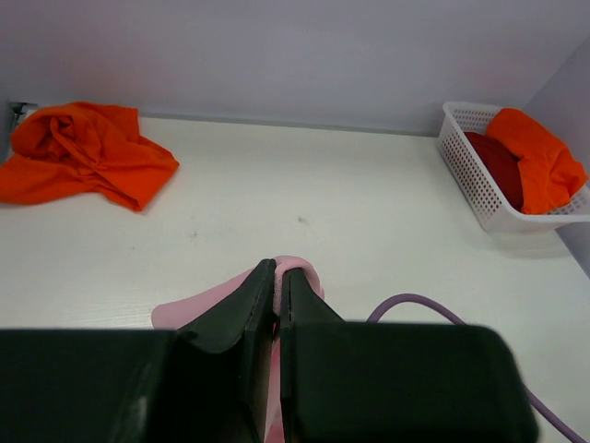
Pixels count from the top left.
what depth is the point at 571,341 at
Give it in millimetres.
645 millimetres
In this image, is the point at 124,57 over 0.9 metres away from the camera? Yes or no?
no
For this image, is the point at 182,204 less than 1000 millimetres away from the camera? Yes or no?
yes
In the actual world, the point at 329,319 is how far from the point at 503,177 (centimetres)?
81 centimetres
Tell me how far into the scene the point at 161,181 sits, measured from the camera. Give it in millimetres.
611 millimetres
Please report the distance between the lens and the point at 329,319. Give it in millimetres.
84 millimetres
